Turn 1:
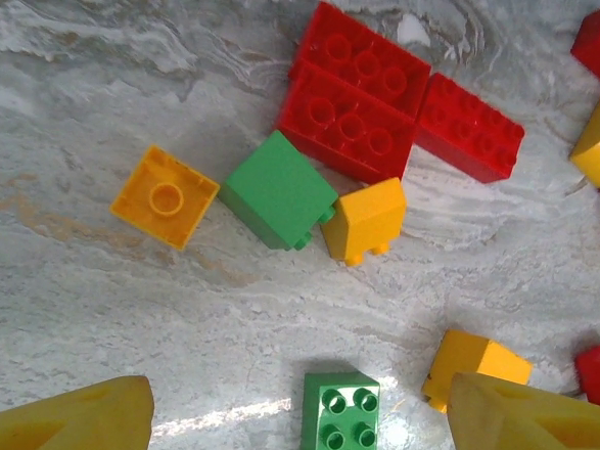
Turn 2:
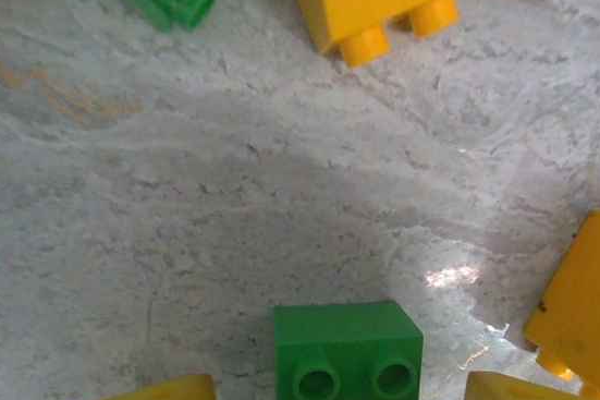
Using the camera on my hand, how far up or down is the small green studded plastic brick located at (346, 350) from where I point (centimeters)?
1.2 cm up
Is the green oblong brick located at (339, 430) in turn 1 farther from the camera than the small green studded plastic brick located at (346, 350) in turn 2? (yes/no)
Yes
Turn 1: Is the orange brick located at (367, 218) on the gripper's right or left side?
Right
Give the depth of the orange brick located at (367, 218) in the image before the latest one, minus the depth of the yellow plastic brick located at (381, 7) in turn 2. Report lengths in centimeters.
10.0 cm
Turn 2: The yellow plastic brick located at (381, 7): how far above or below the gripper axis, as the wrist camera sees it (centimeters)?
7.6 cm up
